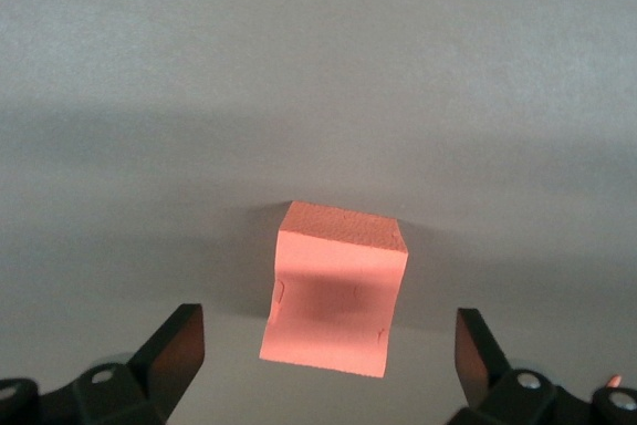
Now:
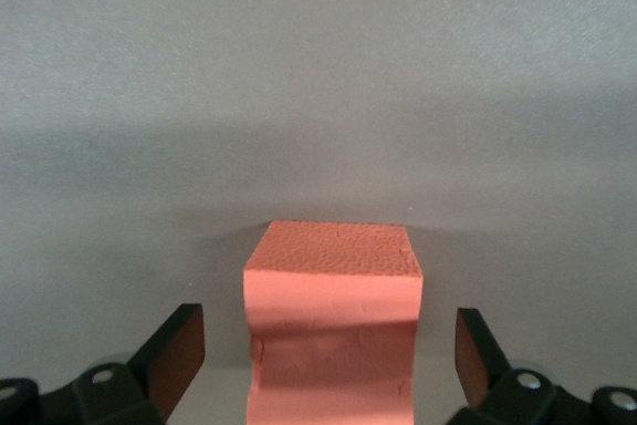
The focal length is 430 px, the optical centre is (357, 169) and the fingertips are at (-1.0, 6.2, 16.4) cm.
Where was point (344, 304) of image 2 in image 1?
[348, 265]
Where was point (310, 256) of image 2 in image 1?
[325, 228]
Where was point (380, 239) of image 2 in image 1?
[377, 225]
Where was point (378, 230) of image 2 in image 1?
[376, 219]
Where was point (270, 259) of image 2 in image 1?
[296, 226]
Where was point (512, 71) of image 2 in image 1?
[495, 110]
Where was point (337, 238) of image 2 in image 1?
[344, 220]
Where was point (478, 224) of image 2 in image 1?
[454, 225]
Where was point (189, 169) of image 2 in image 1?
[213, 151]
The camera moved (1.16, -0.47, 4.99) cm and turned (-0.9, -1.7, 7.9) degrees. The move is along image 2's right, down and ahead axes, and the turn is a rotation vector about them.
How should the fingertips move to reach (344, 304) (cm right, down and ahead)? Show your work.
Match in image 1: (348, 265)
Lens distortion: small
Without the rotation = (348, 265) rotated by (0.9, 1.7, -7.9) degrees = (374, 257)
Parallax in y = 257 - 304 = -47 px
Pixels from centre = 257 - 169 = 88 px
Depth = (focal length × move down - pixels from centre × move ahead) / parallax = (430 × (-0.47) - 88 × 4.99) / (-47) = (-202.1 - 439.12) / (-47) = -641.22 / (-47) = 13.6 cm
Right of the camera = (x - centre x) × depth / focal length = (344 - 357) × 13.6 / 430 = -0.4 cm
Down from the camera = (y - centre y) × depth / focal length = (304 - 169) × 13.6 / 430 = 4.3 cm
From the fingertips = (right, down, depth) - fingertips = (-0.4, 4.3, 13.6) - (-1.0, 6.2, 16.4) = (0.6, -1.9, -2.8) cm
Between the fingers? no
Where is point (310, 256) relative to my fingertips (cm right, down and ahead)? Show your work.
Match in image 1: (325, 228)
Lens distortion: small
Without the rotation = (325, 228) rotated by (0.9, 1.7, -7.9) degrees = (346, 224)
Parallax in x = 346 - 310 = 36 px
Pixels from centre = 346 - 357 = -11 px
Depth = (focal length × move right - pixels from centre × move ahead) / parallax = (430 × 1.16 - (-11) × 4.99) / 36 = (498.8 - (-54.89)) / 36 = 553.69 / 36 = 15.4 cm
Right of the camera = (x - centre x) × depth / focal length = (310 - 357) × 15.4 / 430 = -1.7 cm
Down from the camera = (y - centre y) × depth / focal length = (256 - 169) × 15.4 / 430 = 3.1 cm
From the fingertips = (right, down, depth) - fingertips = (-1.7, 3.1, 15.4) - (-1.0, 6.2, 16.4) = (-0.7, -3.1, -1.0) cm
Between the fingers? no
